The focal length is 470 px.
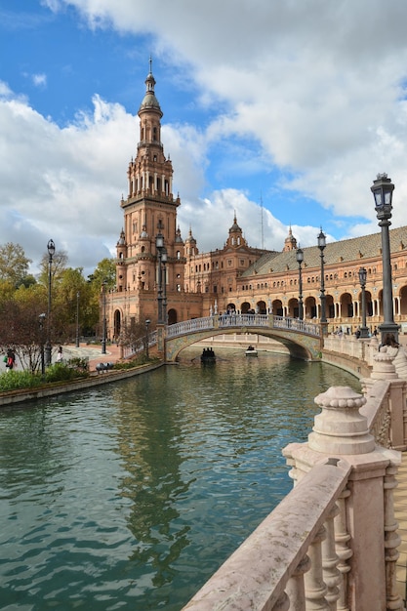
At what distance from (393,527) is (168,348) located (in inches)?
1413

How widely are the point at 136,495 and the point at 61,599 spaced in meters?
3.68

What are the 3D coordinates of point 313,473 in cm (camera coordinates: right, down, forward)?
(77, 118, 326)

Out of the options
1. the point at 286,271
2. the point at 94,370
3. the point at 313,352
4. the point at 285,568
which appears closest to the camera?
the point at 285,568

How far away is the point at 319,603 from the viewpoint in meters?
2.70

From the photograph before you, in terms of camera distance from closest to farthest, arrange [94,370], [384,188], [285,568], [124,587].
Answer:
[285,568] → [124,587] → [384,188] → [94,370]

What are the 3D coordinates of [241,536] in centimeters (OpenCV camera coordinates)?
(66, 400, 807)

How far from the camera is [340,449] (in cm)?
366

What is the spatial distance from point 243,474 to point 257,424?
5.52 meters

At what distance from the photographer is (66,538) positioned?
808 centimetres

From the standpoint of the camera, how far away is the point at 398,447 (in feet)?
29.1

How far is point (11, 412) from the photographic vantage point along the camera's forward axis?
60.3ft

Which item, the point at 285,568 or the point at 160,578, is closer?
the point at 285,568

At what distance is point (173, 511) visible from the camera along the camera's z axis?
9188 millimetres

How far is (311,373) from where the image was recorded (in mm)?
31859

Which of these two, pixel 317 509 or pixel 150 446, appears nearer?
pixel 317 509

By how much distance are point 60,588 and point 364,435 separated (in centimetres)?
533

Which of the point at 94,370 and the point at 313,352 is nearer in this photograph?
the point at 94,370

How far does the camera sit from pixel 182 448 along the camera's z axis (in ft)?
44.3

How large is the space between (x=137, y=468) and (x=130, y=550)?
4.07 meters

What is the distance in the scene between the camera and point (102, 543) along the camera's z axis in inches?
311

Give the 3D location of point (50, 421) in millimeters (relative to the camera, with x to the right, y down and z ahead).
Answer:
(-5593, 4222, 17016)

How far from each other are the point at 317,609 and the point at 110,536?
633cm
